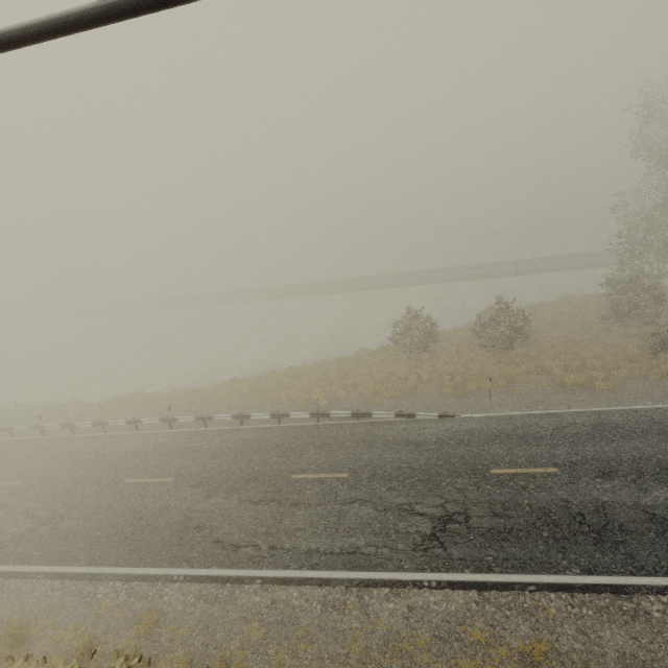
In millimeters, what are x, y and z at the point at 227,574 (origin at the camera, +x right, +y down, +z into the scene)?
(-3188, 7169, 9953)

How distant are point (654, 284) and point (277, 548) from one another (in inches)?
1107

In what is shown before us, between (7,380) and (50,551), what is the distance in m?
28.0

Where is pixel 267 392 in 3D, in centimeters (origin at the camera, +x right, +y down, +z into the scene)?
(-399, 355, 2009)

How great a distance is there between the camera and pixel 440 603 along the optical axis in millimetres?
8602

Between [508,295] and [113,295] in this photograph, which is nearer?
[508,295]

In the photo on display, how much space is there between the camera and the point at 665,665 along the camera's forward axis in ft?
22.9

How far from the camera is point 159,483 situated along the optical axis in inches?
544

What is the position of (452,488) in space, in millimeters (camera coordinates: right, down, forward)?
(4101, 5366, 11562)

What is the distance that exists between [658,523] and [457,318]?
2050 centimetres

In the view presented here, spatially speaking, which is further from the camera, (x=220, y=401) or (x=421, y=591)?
(x=220, y=401)

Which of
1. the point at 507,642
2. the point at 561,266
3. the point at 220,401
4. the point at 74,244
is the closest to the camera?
the point at 507,642

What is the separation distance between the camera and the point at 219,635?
864 centimetres

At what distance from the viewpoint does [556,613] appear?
809 centimetres

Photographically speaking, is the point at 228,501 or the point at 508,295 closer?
the point at 228,501

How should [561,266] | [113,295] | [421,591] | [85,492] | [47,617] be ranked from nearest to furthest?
[421,591], [47,617], [85,492], [561,266], [113,295]

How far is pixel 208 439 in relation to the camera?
1633 cm

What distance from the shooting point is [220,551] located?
34.9 feet
